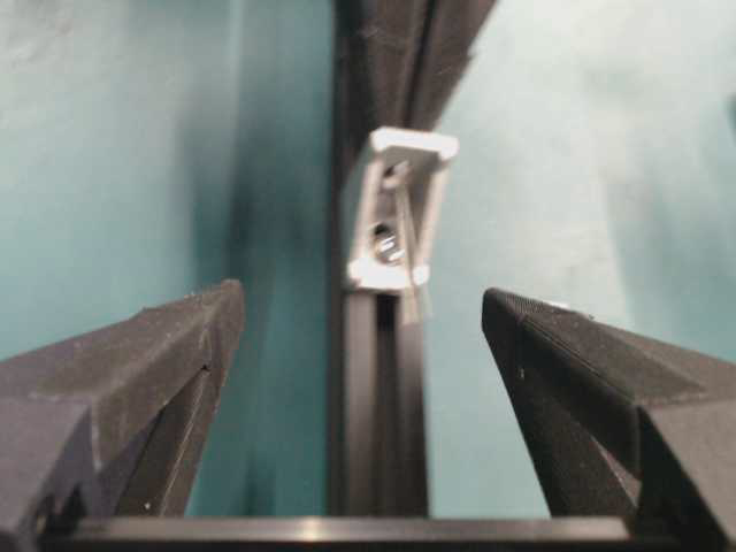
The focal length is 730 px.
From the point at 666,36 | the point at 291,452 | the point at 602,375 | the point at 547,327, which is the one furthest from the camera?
the point at 666,36

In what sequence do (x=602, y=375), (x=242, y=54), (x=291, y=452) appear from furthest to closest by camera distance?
1. (x=242, y=54)
2. (x=291, y=452)
3. (x=602, y=375)

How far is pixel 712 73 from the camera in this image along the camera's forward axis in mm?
323

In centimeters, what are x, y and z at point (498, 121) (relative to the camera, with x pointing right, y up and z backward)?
(5.2, 5.5, -27.0)

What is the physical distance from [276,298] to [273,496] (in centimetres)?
5.5

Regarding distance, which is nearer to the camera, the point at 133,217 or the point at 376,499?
the point at 376,499

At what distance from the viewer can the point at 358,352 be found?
6.82 inches

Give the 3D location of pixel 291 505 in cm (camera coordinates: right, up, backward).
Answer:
(-1.7, -6.0, -18.8)

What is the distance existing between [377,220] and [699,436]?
0.11 metres

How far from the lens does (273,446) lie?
19.3 centimetres

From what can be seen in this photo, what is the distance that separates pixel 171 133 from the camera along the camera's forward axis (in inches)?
8.86

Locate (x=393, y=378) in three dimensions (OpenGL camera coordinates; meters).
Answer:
(0.009, -0.026, -0.175)

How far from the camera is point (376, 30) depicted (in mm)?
167

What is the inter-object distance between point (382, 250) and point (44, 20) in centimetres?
13.7

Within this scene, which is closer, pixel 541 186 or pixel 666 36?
pixel 541 186

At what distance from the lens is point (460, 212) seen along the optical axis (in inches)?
9.69

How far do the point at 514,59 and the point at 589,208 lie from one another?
0.07 metres

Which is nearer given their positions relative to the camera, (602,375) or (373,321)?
(602,375)

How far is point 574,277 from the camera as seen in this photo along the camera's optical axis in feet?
0.81

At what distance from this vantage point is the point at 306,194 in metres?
0.23

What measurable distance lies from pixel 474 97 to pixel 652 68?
3.71 inches

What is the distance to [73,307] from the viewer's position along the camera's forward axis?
0.633ft

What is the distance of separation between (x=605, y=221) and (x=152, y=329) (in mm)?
188
